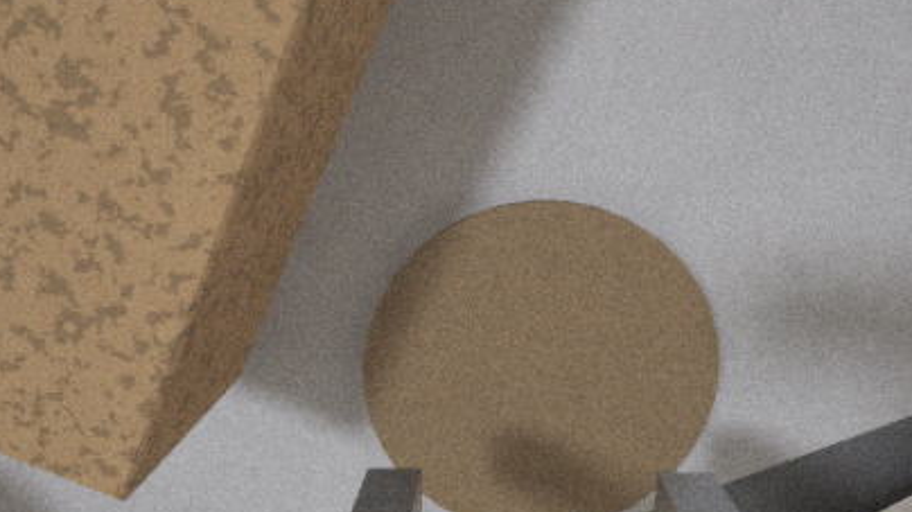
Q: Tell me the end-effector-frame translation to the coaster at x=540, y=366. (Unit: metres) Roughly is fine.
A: Right by 0.00m, up by 0.01m, forward by 0.05m
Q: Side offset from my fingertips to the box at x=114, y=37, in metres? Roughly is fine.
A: Left by 0.06m
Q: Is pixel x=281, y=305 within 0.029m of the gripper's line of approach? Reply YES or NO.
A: NO
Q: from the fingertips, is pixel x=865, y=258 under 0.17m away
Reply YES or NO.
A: YES
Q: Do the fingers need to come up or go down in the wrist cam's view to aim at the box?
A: Up
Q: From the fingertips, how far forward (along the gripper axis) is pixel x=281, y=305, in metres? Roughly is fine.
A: 0.05m
